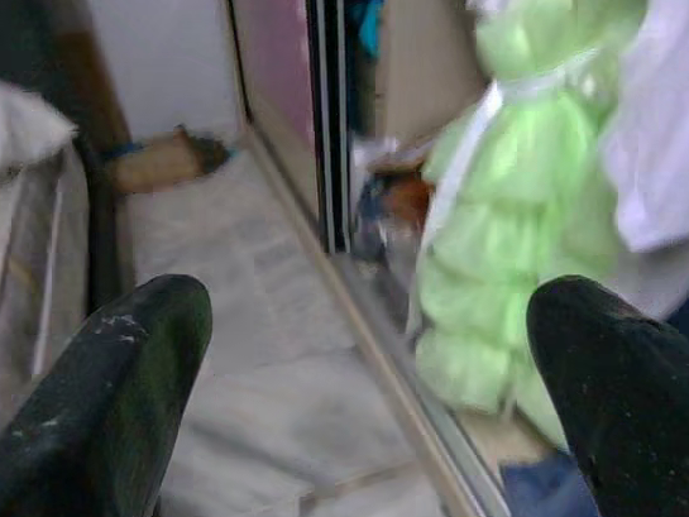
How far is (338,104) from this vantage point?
0.971m

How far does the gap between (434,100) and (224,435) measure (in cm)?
72.3

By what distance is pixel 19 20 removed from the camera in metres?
1.031

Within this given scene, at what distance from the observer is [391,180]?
0.920 metres

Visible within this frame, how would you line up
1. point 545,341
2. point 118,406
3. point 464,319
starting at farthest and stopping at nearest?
point 464,319 > point 545,341 > point 118,406

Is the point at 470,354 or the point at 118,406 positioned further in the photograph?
the point at 470,354

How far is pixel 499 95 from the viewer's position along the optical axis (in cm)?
61.7

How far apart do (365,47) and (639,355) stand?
99.7 centimetres

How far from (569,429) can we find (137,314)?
0.239 ft

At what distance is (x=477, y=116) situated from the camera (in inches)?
24.90

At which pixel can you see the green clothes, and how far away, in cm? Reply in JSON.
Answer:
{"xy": [513, 223], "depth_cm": 62.4}

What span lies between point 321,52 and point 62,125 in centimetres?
48.6

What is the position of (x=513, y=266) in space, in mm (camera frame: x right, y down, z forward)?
(209, 10, 640)

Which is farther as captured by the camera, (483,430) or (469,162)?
(483,430)

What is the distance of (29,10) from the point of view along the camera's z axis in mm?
1049

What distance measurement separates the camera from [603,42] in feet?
1.790

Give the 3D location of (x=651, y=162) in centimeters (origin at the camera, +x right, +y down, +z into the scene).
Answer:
(22.8, -7.1, 38.7)

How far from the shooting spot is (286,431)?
2.976ft
